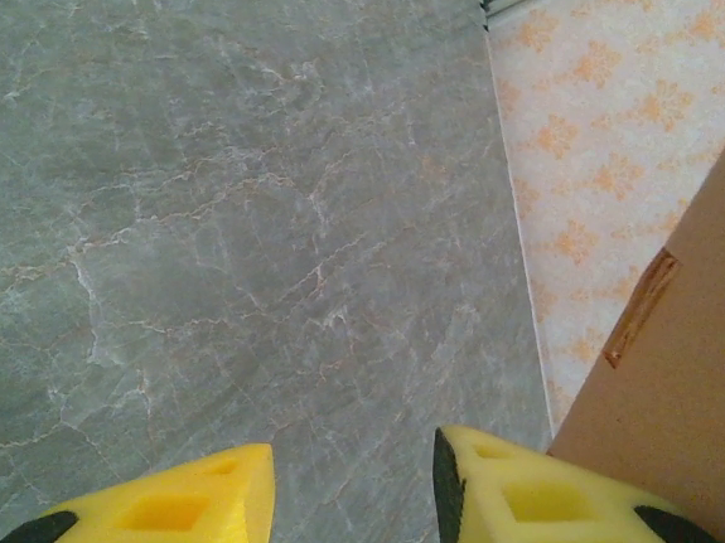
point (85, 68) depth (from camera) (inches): 7.8
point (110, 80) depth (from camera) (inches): 8.2
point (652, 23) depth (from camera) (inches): 22.6
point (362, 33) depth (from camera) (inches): 14.6
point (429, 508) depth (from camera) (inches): 14.2
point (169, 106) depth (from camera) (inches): 9.0
